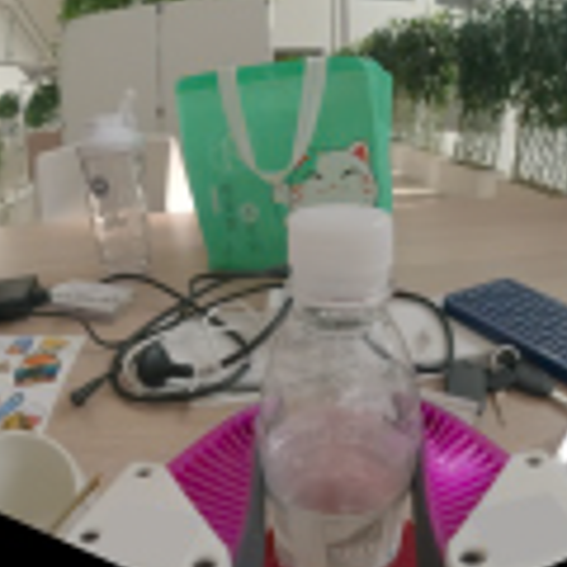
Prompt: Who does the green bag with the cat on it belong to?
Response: I can't tell from the photo who owns that bag.

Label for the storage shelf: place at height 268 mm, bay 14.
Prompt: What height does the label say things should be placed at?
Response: The label says to place it at a height of 268 mm.

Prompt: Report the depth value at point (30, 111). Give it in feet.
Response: Around 7.8 ft.

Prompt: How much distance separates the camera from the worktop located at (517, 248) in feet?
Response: Around 1.7 ft.

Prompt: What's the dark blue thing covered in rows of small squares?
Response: It looks like a keyboard.

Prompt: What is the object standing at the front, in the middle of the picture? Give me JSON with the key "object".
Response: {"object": "clear plastic bottle with a white cap"}

